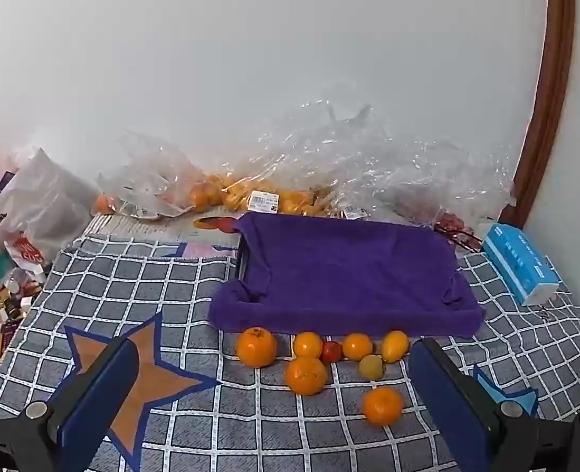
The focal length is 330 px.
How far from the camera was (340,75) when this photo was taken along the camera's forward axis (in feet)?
1.820

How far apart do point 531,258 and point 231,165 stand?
56.8 cm

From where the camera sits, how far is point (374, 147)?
1.778 ft

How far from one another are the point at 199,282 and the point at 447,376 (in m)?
0.377

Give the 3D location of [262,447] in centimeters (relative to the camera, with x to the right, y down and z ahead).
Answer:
(-2.2, 18.7, 24.4)

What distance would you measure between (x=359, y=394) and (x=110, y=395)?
0.955 feet

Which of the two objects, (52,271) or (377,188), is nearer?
(52,271)

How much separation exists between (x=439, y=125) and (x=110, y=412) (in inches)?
28.27

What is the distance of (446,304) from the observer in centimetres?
42.7

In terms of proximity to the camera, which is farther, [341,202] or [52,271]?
[341,202]

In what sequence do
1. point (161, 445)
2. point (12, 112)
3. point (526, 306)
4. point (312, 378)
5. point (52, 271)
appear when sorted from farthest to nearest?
point (12, 112) > point (526, 306) > point (52, 271) > point (312, 378) > point (161, 445)

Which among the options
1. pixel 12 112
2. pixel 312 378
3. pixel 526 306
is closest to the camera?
pixel 312 378

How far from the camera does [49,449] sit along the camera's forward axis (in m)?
0.046

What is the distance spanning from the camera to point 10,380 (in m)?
0.235

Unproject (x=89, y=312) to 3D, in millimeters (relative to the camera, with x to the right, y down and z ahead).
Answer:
(-254, 96, 349)

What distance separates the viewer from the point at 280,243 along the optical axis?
1.663 ft

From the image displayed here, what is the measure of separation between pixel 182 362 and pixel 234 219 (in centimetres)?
30.4

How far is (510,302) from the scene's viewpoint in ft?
1.405

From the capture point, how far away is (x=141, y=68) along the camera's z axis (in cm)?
51.0

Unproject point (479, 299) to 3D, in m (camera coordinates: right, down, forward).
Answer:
(0.306, 0.099, 0.452)

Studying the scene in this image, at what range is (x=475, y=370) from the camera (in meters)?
0.335

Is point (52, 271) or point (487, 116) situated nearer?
point (52, 271)

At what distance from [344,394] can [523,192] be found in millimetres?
710
